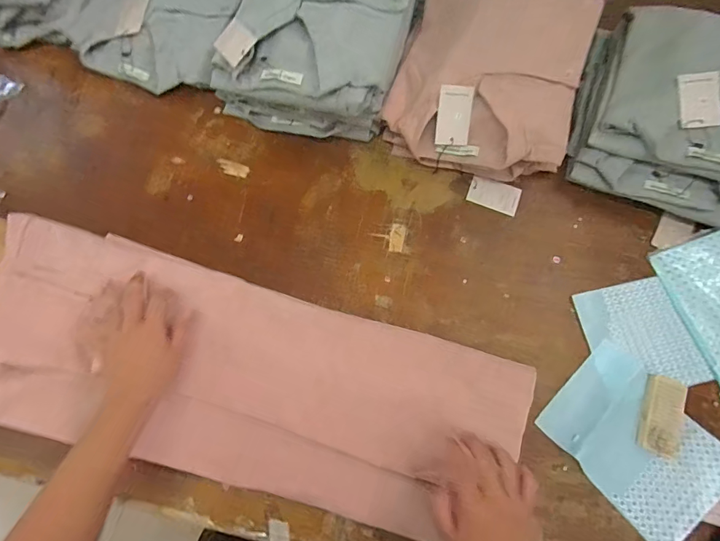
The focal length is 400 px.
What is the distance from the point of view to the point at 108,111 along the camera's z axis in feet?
2.079

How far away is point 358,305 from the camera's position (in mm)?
584

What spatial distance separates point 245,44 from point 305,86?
4.56 inches

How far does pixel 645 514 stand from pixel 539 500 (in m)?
0.141

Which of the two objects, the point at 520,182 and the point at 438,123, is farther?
the point at 520,182

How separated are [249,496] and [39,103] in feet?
2.247

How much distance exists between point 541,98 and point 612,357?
38.2 cm

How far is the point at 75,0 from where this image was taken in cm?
65.0

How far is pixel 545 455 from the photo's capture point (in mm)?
529

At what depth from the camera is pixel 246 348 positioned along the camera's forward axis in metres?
0.524

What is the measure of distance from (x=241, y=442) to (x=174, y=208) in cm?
36.2

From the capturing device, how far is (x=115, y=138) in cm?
62.3

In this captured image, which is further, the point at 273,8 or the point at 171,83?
the point at 171,83

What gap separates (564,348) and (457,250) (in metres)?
0.205

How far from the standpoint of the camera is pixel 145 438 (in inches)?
18.74

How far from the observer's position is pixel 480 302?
58.7 cm

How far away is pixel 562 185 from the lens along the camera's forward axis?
63.9 cm

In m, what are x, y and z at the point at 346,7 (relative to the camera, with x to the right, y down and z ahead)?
(-0.018, -0.352, 0.532)

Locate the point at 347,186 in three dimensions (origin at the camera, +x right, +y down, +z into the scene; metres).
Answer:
(-0.020, -0.133, 0.629)

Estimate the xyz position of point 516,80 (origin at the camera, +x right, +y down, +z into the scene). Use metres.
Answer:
(0.222, -0.269, 0.563)
